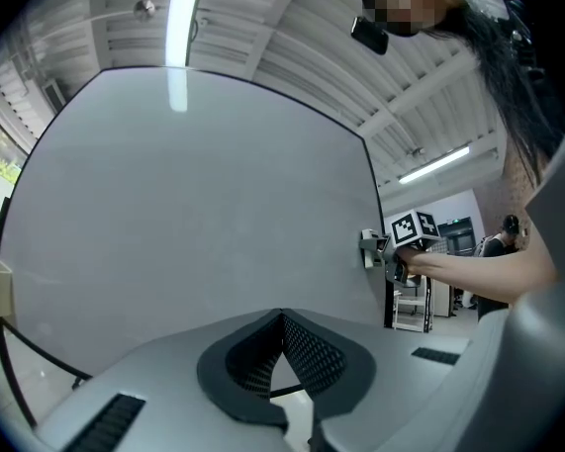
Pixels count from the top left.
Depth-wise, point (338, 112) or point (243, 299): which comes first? Point (243, 299) is nearer the lens.
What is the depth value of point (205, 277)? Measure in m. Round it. 0.23 metres.
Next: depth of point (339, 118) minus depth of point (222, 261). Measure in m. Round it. I'd say 1.36 metres.
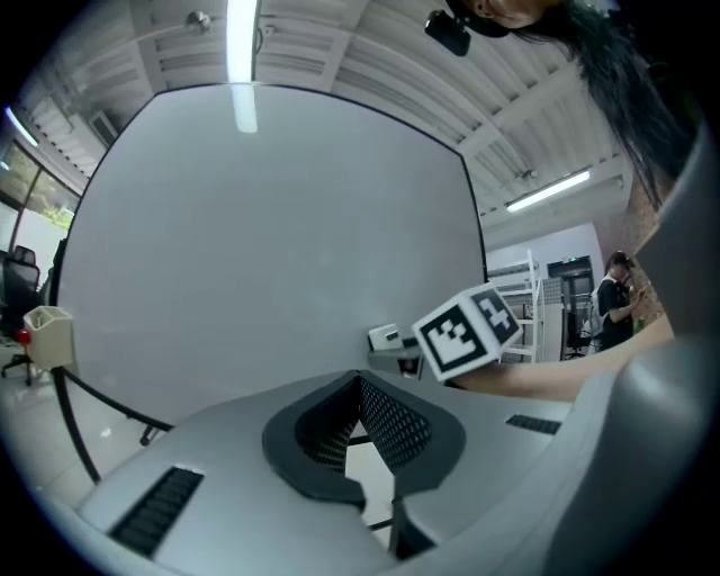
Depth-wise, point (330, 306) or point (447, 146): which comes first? Point (330, 306) is nearer the lens.
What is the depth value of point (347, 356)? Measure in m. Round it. 0.29 metres.
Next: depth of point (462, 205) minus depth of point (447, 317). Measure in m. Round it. I'd say 0.33 metres.
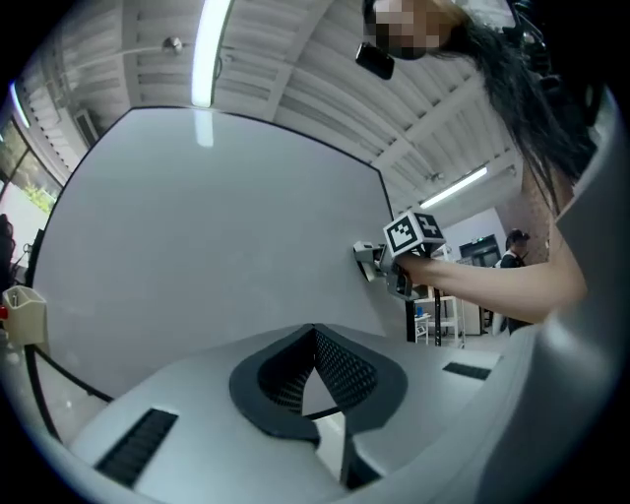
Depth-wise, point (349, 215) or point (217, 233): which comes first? Point (217, 233) is nearer the lens.
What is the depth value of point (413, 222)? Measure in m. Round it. 0.22 metres.
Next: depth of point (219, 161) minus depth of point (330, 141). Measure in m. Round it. I'd say -1.25 metres.
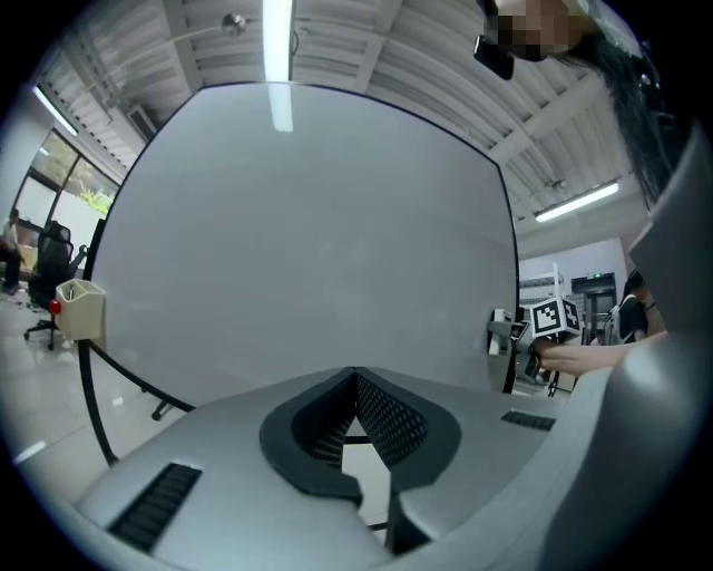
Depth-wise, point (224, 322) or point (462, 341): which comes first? Point (224, 322) is nearer the lens.
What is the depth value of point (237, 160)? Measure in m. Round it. 0.25 metres.
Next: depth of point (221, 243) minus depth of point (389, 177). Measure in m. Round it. I'd say -0.09 metres.
